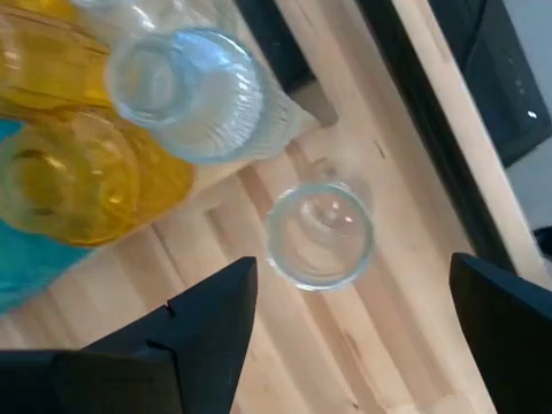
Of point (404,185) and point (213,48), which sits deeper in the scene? Point (404,185)
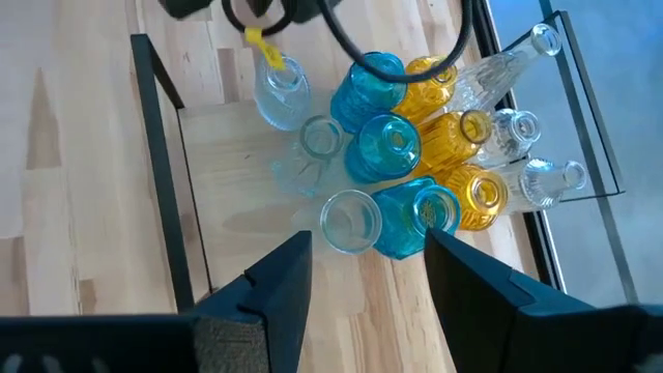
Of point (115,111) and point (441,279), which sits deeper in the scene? Point (115,111)
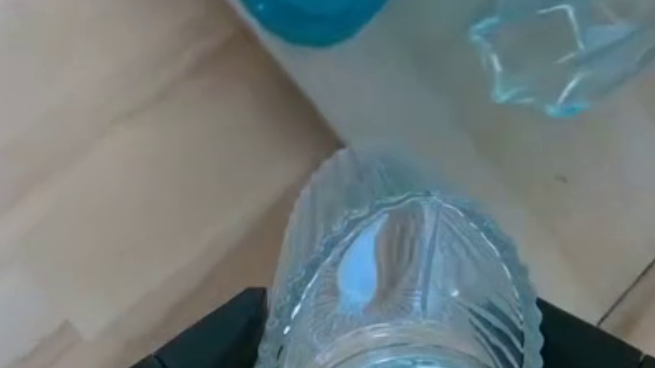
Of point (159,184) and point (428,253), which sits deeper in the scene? Point (159,184)
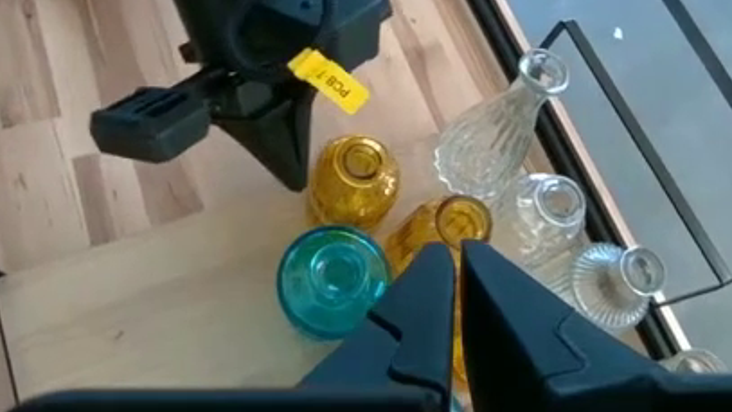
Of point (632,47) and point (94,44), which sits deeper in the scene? Point (632,47)
